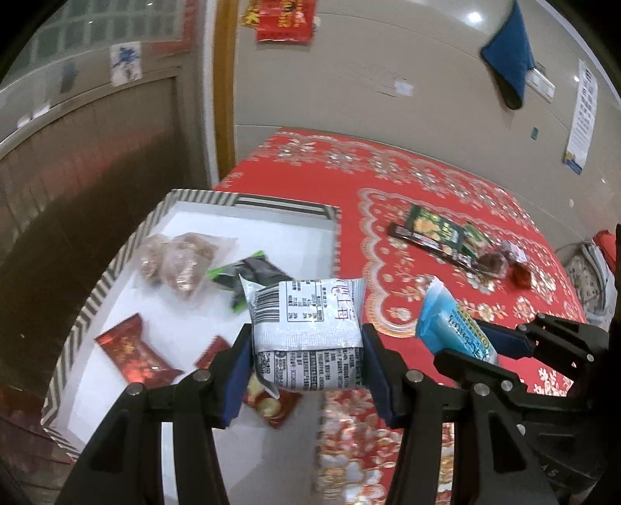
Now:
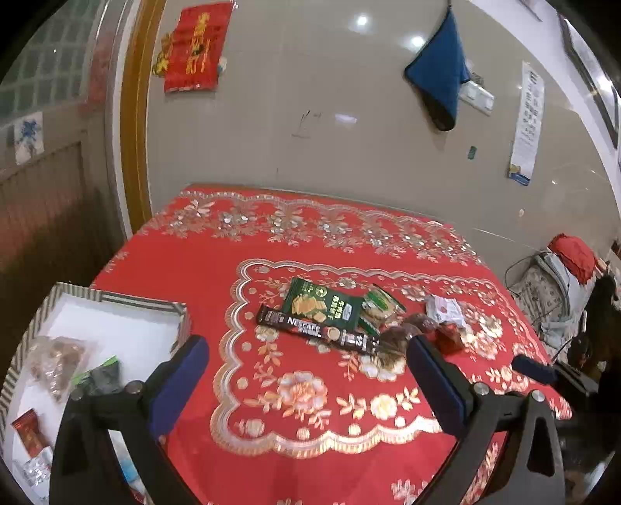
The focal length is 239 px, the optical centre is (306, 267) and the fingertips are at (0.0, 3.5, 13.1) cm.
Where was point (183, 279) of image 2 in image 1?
[312, 196]
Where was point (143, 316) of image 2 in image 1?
[283, 220]
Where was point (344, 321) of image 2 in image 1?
[453, 243]
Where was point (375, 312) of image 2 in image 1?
[474, 241]
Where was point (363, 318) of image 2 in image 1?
[464, 244]
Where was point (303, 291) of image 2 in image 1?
[421, 215]
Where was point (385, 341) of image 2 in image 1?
[482, 263]
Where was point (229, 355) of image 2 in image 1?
[372, 255]
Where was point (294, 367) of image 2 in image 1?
[423, 270]
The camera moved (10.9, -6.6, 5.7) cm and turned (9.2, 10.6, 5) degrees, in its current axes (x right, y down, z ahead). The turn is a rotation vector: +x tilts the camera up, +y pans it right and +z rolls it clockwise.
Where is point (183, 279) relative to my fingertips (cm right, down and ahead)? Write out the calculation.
Same point in image 1: (312, 196)
Lens distortion: too large to triangulate
Depth ≈ 30.7 cm
Right of the camera ≈ -17.5 cm
Down from the camera ≈ 1.8 cm
From the fingertips = (right, down, depth) - fingertips = (-17.5, 1.8, 30.7) - (0.0, 3.5, 13.1) = (-17.5, -1.7, 17.6) cm
Between the fingers? no
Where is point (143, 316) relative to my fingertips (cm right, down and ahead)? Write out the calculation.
Same point in image 1: (283, 220)
Lens distortion: too large to triangulate
Depth ≈ 23.1 cm
Right of the camera ≈ -19.4 cm
Down from the camera ≈ 5.9 cm
From the fingertips = (right, down, depth) - fingertips = (-19.4, 5.9, 23.1) - (0.0, 3.5, 13.1) = (-19.4, 2.4, 10.0) cm
Between the fingers? no
